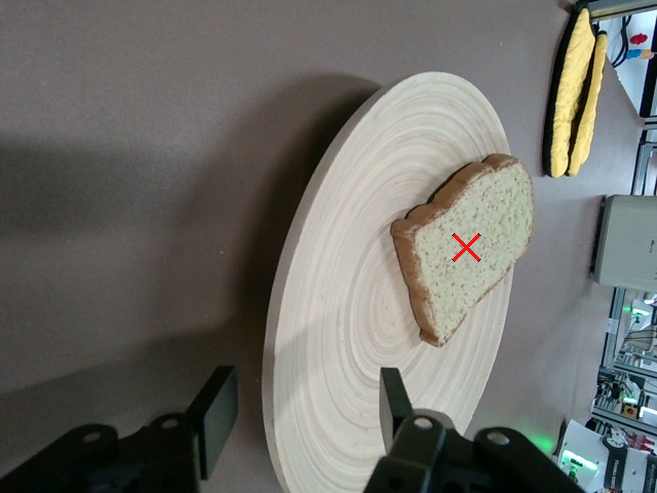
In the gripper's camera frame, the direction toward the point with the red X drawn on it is up.
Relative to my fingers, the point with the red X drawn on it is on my right.
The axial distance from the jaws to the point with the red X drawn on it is 152 millimetres.
